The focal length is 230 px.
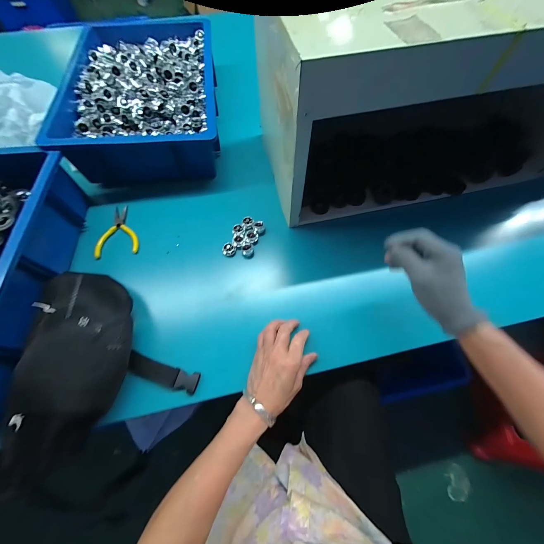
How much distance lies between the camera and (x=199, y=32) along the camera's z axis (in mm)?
586

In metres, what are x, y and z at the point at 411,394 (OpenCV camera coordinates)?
(0.609, 0.538, 1.010)

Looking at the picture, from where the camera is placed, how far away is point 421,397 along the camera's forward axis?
996mm

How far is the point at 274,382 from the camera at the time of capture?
31.6 cm

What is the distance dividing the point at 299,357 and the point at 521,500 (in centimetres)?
109.7

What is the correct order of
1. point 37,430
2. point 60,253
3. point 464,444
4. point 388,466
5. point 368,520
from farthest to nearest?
point 464,444 → point 60,253 → point 388,466 → point 368,520 → point 37,430

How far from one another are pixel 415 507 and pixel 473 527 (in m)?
0.173

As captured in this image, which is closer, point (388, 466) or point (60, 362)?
point (60, 362)

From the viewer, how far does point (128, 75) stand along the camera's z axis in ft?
1.571

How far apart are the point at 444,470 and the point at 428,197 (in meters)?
1.078

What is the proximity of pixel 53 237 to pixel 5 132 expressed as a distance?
0.375 metres

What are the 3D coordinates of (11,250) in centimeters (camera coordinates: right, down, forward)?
(-36.1, -3.0, 31.9)

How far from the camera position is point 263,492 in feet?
1.185

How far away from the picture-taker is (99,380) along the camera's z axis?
12.14 inches

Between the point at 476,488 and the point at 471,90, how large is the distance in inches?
49.55

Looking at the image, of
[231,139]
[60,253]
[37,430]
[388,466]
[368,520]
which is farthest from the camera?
[231,139]

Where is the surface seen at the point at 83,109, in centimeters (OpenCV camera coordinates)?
(-39.0, -33.7, 47.7)

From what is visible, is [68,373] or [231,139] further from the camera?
[231,139]

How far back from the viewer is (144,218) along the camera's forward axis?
0.480 metres

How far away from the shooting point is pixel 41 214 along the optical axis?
36.8 cm

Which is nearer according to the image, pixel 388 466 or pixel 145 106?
pixel 388 466

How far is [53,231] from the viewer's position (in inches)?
15.42

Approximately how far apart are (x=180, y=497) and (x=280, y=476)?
177 millimetres
